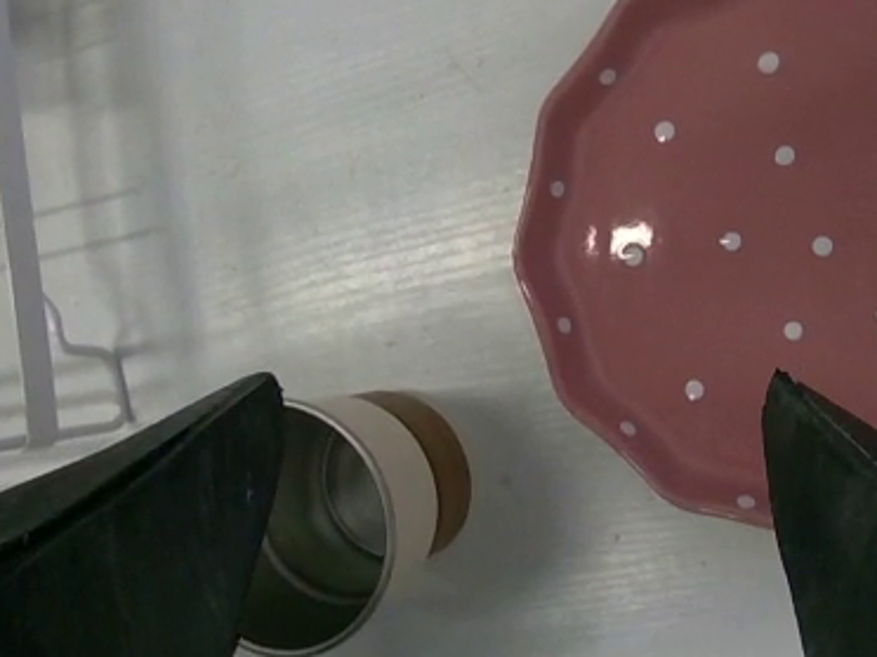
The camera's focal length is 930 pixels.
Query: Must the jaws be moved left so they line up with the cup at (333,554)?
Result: yes
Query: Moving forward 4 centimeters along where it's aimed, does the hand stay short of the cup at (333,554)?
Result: yes
